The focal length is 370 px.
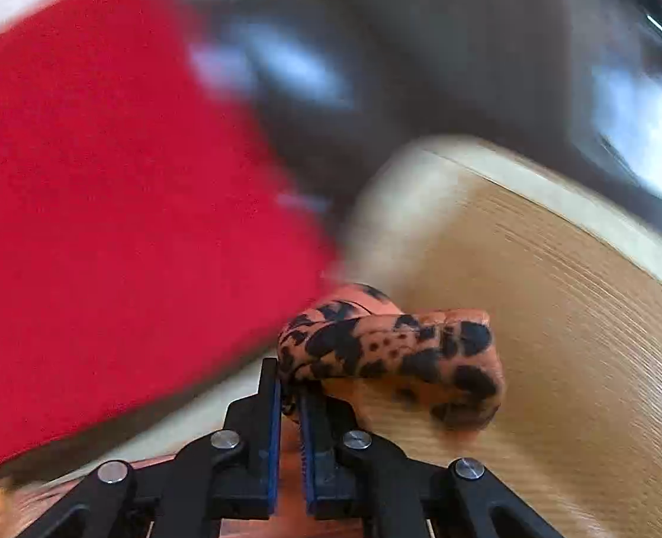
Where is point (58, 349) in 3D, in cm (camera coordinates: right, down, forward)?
(-27.7, 8.5, 29.3)

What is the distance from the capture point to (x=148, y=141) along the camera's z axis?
1.088 feet

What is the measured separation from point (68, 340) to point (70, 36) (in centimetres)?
35.7

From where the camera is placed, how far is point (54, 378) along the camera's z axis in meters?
0.291

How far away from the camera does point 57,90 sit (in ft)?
0.930

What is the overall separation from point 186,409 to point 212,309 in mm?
109

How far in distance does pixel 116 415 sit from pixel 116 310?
0.114 metres

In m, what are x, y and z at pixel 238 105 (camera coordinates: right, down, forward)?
(-0.102, -0.187, 0.379)

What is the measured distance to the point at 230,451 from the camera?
0.239 ft

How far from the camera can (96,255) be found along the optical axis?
1.016 feet

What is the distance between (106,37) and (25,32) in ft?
0.382

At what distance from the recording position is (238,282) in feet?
1.199

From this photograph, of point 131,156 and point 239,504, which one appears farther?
point 131,156

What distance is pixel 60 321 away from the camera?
294 mm

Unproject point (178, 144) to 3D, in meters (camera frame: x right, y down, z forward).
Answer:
(-0.157, -0.132, 0.345)

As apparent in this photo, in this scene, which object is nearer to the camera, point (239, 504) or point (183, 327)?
point (239, 504)

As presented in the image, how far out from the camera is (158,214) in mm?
335

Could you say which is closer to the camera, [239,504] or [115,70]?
[239,504]

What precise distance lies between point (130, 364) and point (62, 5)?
0.455m

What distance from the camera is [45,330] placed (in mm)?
288

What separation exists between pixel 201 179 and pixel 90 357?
220 mm
